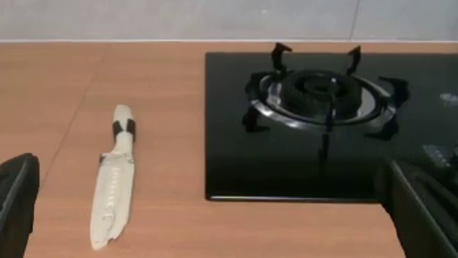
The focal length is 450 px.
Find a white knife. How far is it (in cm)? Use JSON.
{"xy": [112, 205], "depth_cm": 46.9}
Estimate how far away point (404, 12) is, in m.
0.887
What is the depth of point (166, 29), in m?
0.918
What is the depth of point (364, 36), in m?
0.920
